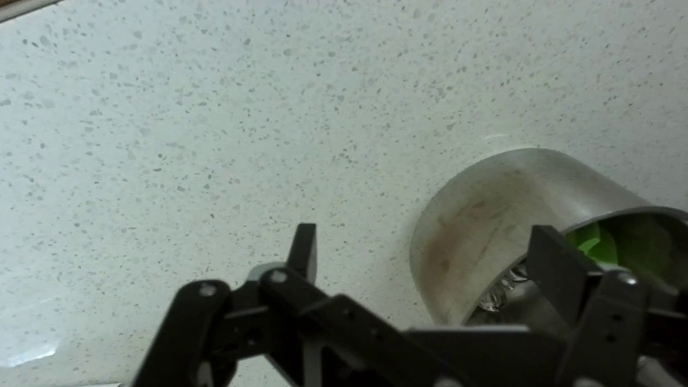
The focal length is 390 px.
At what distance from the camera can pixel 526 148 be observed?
11.52 inches

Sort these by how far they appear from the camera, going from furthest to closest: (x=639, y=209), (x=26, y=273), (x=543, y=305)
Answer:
1. (x=543, y=305)
2. (x=26, y=273)
3. (x=639, y=209)

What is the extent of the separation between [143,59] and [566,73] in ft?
0.87

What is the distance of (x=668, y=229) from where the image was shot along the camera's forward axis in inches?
9.75

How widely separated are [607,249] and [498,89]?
143 mm

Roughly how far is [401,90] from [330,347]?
7.71 inches

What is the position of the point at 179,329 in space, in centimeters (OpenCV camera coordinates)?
(-3.9, 3.1, 9.2)

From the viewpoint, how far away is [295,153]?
0.26 meters

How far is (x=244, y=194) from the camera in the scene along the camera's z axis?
10.45 inches

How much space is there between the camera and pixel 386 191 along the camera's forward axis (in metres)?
0.29

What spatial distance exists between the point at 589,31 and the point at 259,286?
0.27m

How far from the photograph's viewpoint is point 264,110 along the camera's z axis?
24.0cm

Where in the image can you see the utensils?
(497,295)

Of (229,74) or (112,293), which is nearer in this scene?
(229,74)

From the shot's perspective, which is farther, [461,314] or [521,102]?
[521,102]

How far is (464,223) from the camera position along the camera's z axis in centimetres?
24.6

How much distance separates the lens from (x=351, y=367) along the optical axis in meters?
0.08

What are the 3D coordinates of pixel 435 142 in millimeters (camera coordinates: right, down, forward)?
(61, -37, 274)
